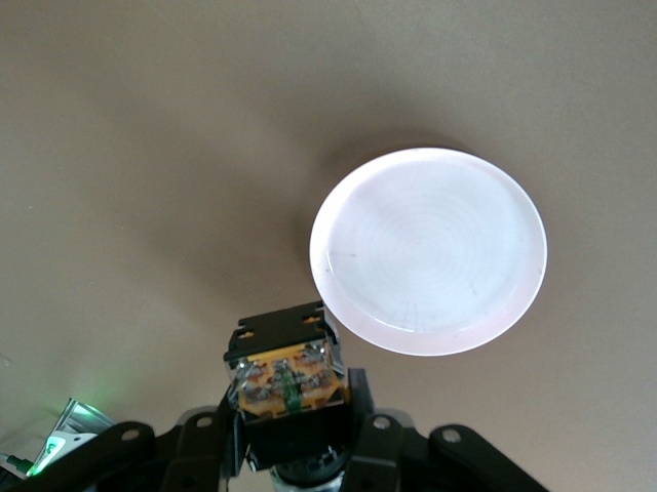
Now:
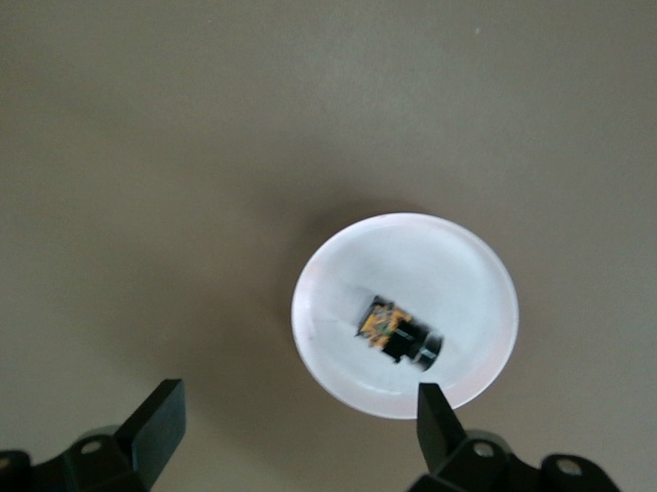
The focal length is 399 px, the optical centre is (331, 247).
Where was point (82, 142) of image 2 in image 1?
[90, 43]
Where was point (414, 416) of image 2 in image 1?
[423, 353]
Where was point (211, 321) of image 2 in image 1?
[228, 244]
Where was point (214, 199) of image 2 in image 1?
[232, 117]
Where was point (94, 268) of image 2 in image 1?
[111, 182]
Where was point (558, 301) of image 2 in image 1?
[592, 256]
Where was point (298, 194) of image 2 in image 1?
[323, 117]
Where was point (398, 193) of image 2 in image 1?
[435, 124]
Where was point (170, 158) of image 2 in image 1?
[186, 67]
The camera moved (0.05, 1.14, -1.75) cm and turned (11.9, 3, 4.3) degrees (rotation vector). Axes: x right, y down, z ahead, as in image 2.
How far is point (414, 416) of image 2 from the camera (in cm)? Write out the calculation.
Same point in image 1: (423, 353)
Lens distortion: small
Without the rotation = (423, 353) rotated by (-11.9, -3, -4.3) degrees = (419, 439)
Shift in y = 439 - 416 = 23 px
Pixels from centre = 439 - 247 = 192 px
Depth = (focal length * move down - pixels from centre * move ahead) / shift = (399 * 1.14 - 192 * (-1.75)) / 23 = (454.86 - (-336)) / 23 = 790.86 / 23 = 34.4 cm
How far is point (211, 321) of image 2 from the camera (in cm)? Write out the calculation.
Same point in image 1: (228, 244)
Lens distortion: small
Without the rotation = (228, 244) rotated by (-11.9, -3, -4.3) degrees = (206, 337)
Shift in y = 337 - 321 = 16 px
Pixels from centre = 337 - 247 = 90 px
Depth = (focal length * move down - pixels from centre * move ahead) / shift = (399 * 1.14 - 90 * (-1.75)) / 16 = (454.86 - (-157.5)) / 16 = 612.36 / 16 = 38.3 cm
